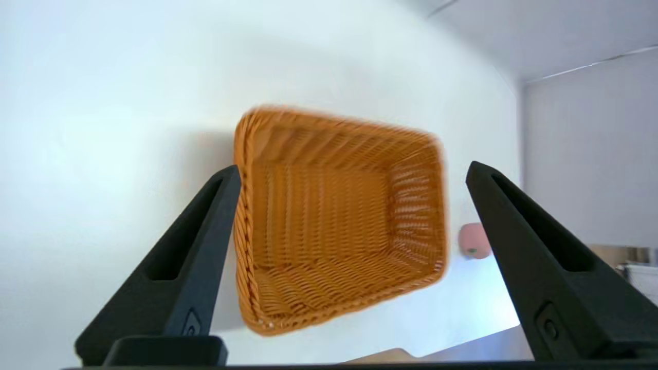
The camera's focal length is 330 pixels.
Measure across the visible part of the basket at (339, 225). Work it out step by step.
True size ≈ 19.6 cm
Opposite edges: (333, 116), (344, 313)
Size in the image = √((344 − 333)² + (313 − 116)²) = 197 px
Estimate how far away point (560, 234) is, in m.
0.086
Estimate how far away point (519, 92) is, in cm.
83.0
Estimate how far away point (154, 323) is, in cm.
6.4
